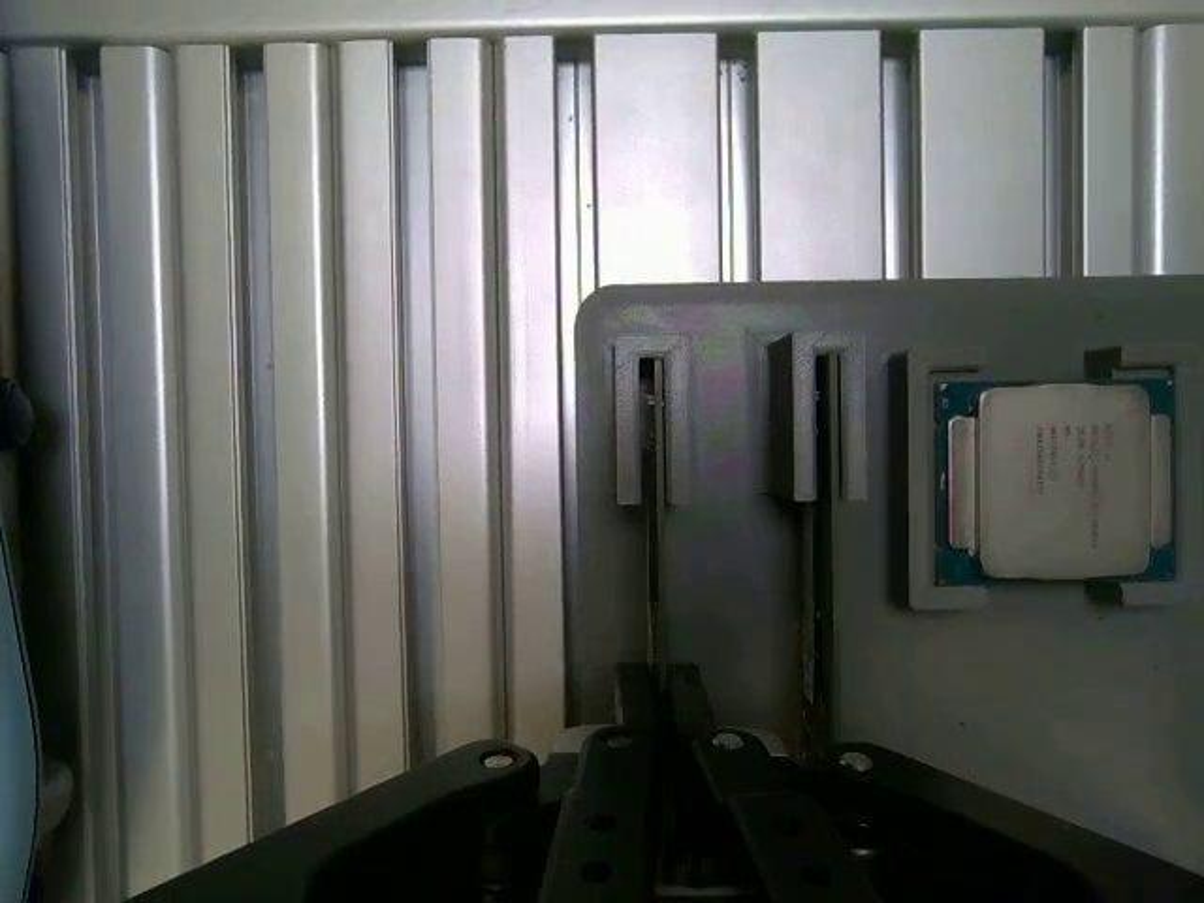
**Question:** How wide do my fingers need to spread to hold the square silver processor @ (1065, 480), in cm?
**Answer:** About 3.9 cm.

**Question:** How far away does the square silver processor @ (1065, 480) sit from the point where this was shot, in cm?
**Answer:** About 16.0 cm.

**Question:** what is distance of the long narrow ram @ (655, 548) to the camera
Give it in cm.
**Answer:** About 17.1 cm.

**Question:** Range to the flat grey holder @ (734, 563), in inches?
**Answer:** About 6.9 in.

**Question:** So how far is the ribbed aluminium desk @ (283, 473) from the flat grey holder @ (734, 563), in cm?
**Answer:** About 11.2 cm.

